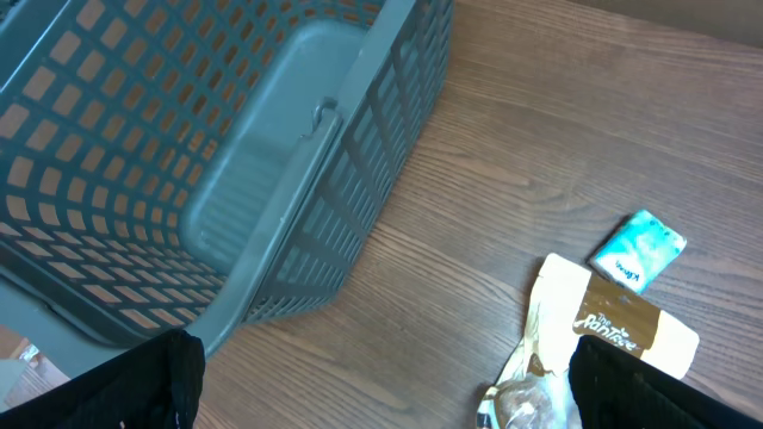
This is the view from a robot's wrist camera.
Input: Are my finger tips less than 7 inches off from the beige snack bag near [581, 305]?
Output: No
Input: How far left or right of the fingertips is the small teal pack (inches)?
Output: Right by 10.2 inches
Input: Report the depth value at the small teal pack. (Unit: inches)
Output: 14.8 inches
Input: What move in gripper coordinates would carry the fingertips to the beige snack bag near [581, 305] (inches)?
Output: Right by 7.3 inches / down by 6.3 inches / forward by 8.5 inches
